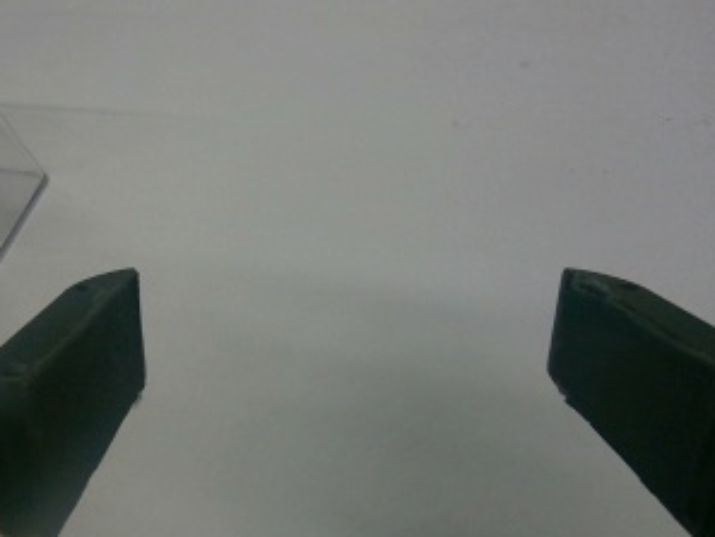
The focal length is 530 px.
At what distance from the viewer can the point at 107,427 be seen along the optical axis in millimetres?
80

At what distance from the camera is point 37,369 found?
0.202 ft

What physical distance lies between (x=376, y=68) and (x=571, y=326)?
0.20 metres

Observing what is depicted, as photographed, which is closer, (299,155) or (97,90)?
(299,155)

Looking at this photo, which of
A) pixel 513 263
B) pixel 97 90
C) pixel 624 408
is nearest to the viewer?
pixel 624 408

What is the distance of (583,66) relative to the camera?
253 mm

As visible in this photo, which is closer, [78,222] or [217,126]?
[78,222]

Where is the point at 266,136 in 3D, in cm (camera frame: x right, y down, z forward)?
(-4.3, -6.1, 23.9)

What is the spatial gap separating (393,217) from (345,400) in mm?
77

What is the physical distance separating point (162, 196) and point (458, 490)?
0.537 feet

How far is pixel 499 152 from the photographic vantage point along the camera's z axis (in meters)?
0.23

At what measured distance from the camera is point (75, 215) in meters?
0.22

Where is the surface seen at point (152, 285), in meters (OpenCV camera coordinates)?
(-0.080, 0.007, 0.198)

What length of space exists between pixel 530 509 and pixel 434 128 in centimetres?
15.4

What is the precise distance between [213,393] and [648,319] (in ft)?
0.45

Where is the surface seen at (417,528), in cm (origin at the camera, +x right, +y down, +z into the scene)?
(1.7, 7.4, 15.1)

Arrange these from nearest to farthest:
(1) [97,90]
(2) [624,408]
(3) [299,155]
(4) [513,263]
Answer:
1. (2) [624,408]
2. (4) [513,263]
3. (3) [299,155]
4. (1) [97,90]

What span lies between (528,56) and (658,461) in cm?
22.5

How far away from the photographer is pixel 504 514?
15.3cm

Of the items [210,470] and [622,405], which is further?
[210,470]

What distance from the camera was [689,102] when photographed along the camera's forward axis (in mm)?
238

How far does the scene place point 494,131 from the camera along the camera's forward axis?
0.23 m

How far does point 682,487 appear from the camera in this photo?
0.244 feet
